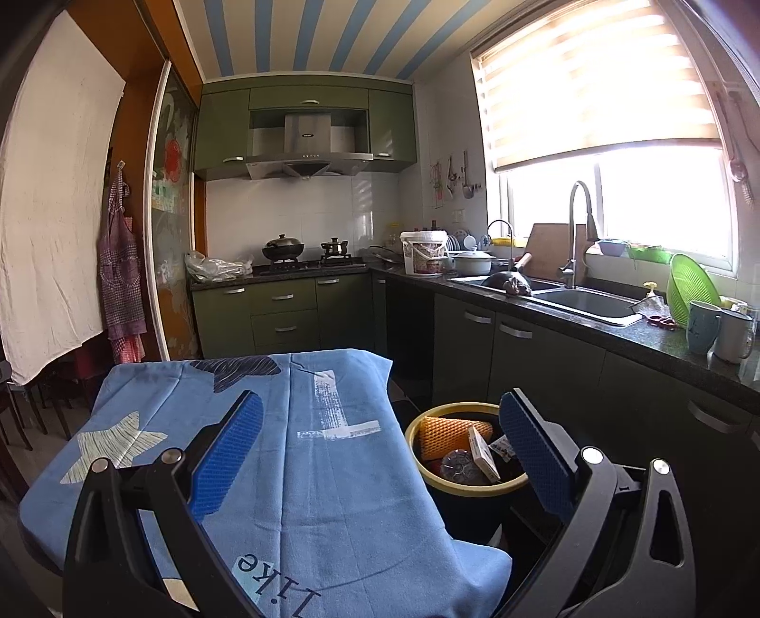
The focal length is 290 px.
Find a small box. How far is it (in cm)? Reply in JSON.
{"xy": [481, 456], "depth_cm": 35.8}
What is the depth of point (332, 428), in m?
0.396
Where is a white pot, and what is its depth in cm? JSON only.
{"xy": [470, 262], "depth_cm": 134.9}
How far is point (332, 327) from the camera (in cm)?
204.1
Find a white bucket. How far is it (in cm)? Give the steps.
Location: (423, 247)
Edges: (403, 254), (446, 252)
Size in the image = √((446 − 403)² + (254 − 252)²) = 43 px
Physical size ≈ 21.3 cm
Distance from the camera = focal length × physical size / size in the image = 290 × 21.3 / 43 = 143.7 cm
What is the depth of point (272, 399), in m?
0.473
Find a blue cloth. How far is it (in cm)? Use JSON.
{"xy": [328, 522], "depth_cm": 23.4}
